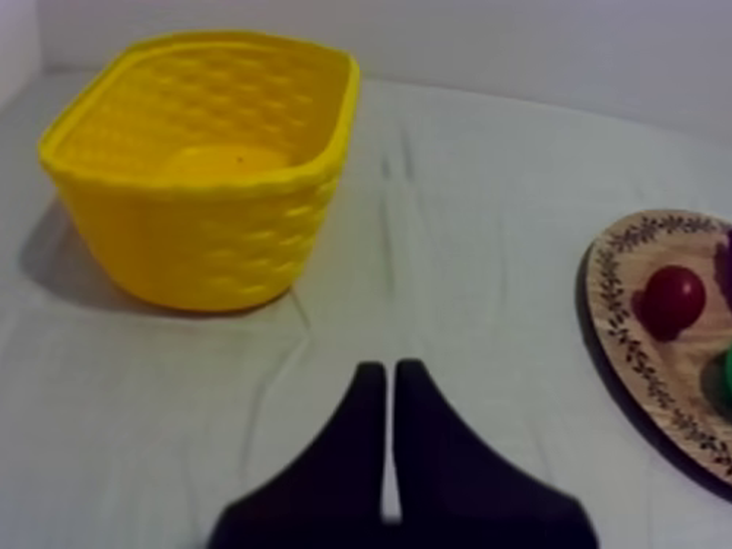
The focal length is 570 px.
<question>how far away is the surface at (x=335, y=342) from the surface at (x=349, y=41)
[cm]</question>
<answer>44.3</answer>
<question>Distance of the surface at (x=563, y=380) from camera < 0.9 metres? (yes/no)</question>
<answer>yes</answer>
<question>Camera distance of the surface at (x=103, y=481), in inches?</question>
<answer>11.1</answer>
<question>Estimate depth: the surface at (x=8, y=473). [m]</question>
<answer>0.271</answer>
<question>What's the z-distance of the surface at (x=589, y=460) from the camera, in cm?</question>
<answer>31.7</answer>
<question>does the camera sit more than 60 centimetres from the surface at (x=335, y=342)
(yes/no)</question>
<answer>no</answer>
